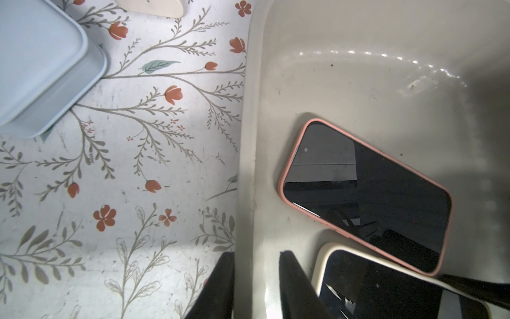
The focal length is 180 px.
[request] gripper aperture needed for the pink-cased phone at x=364, y=193 in cm?
[reply] approximately 6.8 cm
[request] How long is the pink-cased phone at x=364, y=193 at its longest point in cm?
[reply] approximately 14.2 cm
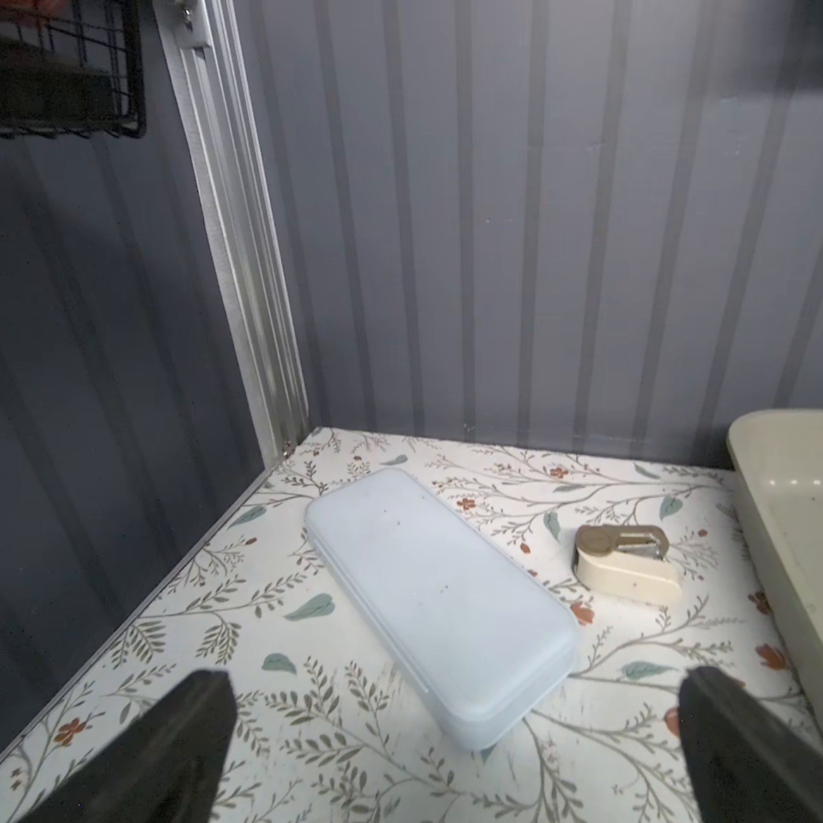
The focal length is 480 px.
[request] gripper aperture needed for the pale blue slab at x=431, y=593 in cm?
[reply] approximately 9.0 cm
[request] How long is the pale blue slab at x=431, y=593 at its longest point in cm?
[reply] approximately 19.6 cm
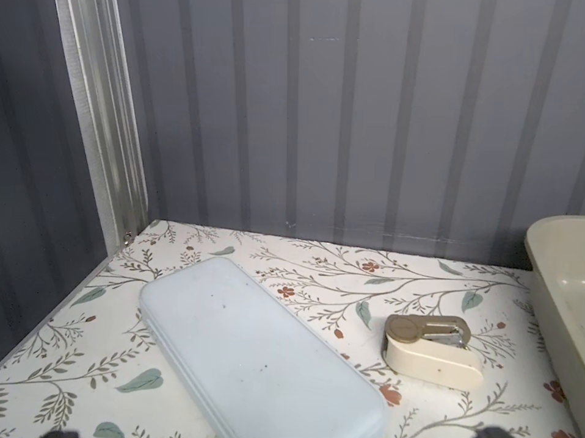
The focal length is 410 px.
[request] gripper aperture needed for the small beige stapler at x=431, y=352 in cm?
[reply] approximately 6.3 cm
